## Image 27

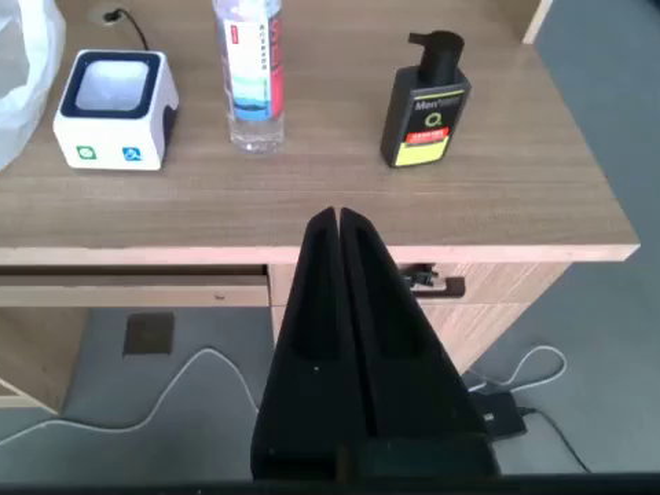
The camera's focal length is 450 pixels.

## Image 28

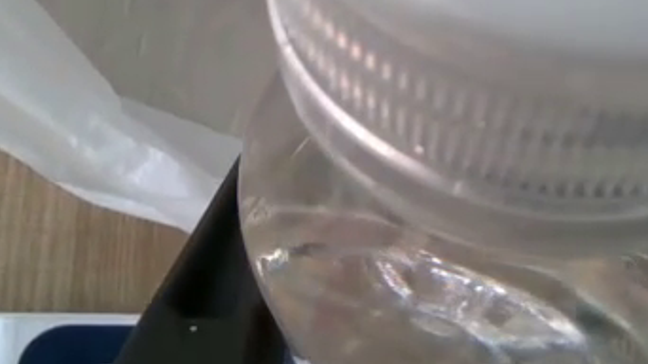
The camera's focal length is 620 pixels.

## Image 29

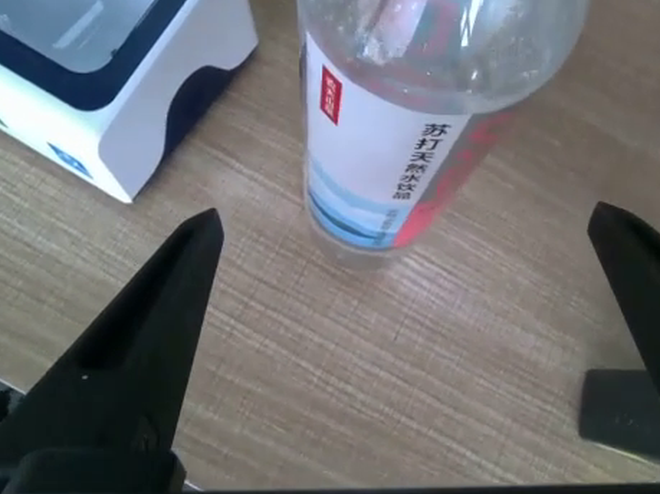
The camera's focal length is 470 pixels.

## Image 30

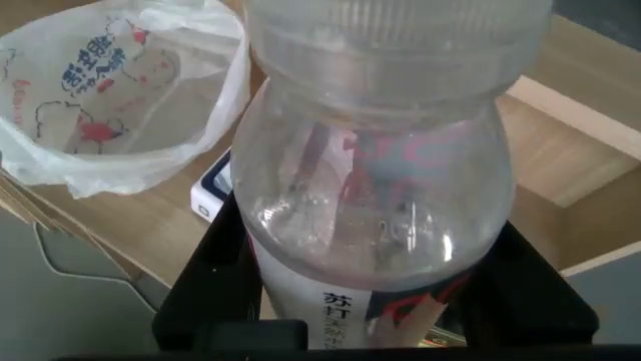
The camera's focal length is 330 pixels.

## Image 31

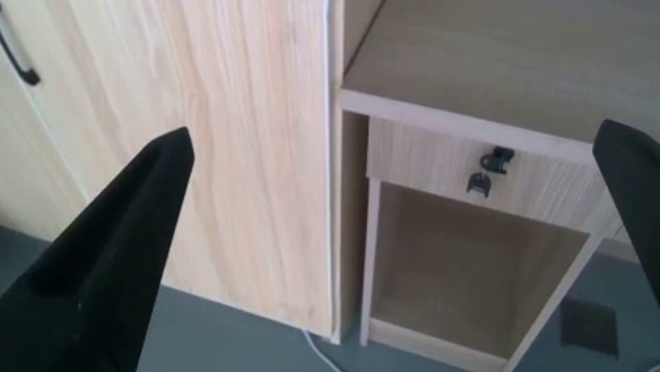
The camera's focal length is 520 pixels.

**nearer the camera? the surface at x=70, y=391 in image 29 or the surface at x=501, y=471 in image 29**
The surface at x=70, y=391 in image 29 is closer to the camera.

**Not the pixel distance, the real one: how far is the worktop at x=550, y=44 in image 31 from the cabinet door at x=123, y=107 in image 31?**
Straight line: 500 mm.

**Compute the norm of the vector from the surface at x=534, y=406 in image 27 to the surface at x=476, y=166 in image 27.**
I get 848 mm.

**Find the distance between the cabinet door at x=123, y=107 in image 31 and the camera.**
It's 626 mm away.

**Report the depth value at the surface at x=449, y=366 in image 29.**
228 mm or so.

